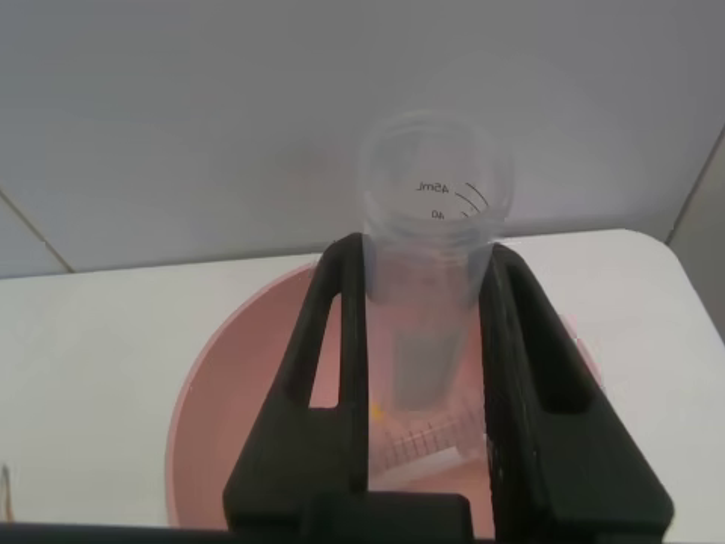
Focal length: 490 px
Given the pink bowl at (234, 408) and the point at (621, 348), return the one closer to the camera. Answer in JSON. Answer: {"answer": "pink bowl at (234, 408)"}
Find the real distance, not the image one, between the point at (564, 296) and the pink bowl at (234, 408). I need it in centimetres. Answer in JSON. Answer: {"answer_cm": 18.8}
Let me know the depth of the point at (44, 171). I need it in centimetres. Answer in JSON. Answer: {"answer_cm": 27.2}
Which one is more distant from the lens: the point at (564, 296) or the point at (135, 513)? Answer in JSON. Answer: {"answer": "point at (564, 296)"}
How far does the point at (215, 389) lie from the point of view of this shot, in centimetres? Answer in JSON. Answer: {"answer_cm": 18.8}
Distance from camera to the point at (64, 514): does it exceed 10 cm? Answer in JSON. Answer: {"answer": true}
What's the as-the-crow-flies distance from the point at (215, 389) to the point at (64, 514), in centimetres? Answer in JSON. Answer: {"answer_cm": 11.5}
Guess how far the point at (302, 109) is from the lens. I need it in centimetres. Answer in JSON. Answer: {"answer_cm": 24.5}
